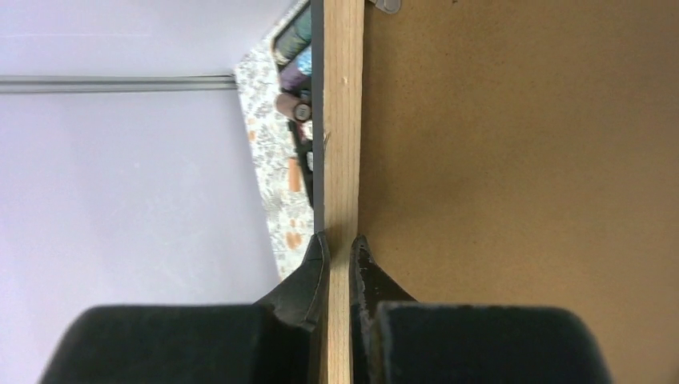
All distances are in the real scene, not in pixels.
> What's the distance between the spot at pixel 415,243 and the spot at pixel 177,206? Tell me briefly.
It's about 33.4 inches.
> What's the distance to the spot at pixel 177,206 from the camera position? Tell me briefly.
Its depth is about 34.5 inches.
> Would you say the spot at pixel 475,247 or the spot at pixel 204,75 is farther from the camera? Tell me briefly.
My answer is the spot at pixel 204,75.
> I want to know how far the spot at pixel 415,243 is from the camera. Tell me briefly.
It's roughly 6.3 inches from the lens.
